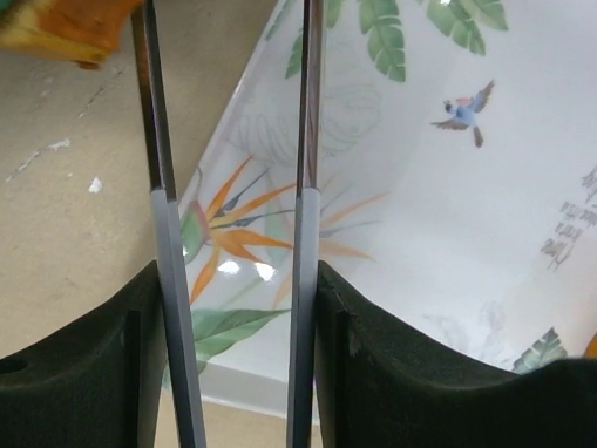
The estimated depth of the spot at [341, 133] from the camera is 22.6 centimeters.
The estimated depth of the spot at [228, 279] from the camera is 23.8 centimeters.
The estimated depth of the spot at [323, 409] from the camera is 12.0 centimeters.
